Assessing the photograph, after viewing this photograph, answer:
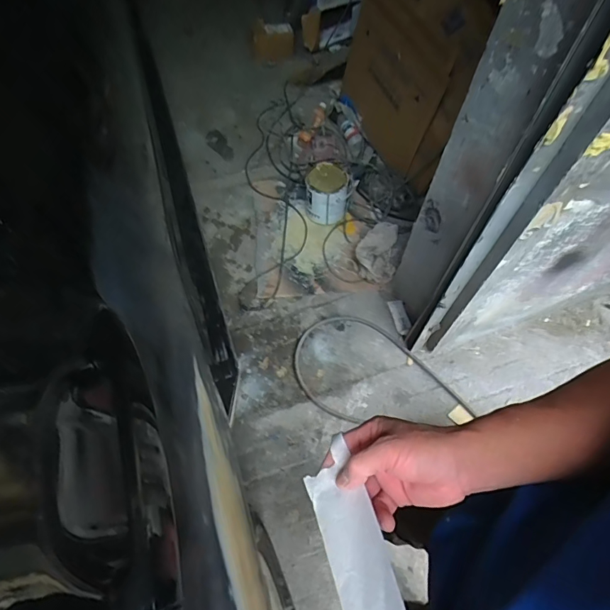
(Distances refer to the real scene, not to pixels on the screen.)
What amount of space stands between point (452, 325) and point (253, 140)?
1.091m

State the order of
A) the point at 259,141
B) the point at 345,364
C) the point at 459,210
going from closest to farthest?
the point at 459,210 < the point at 345,364 < the point at 259,141

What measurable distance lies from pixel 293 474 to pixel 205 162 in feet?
3.921

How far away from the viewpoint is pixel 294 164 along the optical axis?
64.54 inches

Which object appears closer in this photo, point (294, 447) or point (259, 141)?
point (294, 447)

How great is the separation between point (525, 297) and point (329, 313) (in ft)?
1.905

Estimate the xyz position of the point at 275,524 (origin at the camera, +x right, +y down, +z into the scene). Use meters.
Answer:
(-0.079, 0.587, 1.120)

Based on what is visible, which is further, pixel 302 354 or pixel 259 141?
pixel 259 141

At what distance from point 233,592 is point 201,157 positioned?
1.610 meters

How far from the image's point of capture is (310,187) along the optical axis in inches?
56.39

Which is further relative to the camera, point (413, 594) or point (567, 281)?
point (567, 281)

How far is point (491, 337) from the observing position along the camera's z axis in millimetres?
1380

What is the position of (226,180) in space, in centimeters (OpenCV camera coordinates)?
(-30.3, -48.1, 161.7)

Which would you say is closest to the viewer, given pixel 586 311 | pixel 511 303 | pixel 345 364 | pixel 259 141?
pixel 511 303

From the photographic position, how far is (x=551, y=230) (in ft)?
2.833

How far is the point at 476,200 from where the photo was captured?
94.0 centimetres

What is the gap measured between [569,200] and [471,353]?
0.682m

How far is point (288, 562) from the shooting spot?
1.087m

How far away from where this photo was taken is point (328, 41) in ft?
6.612

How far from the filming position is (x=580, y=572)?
0.837ft

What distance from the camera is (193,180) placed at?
1600mm

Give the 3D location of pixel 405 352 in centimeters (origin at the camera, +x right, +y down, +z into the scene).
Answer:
(32.1, 15.3, 133.9)

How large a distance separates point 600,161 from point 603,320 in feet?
3.194
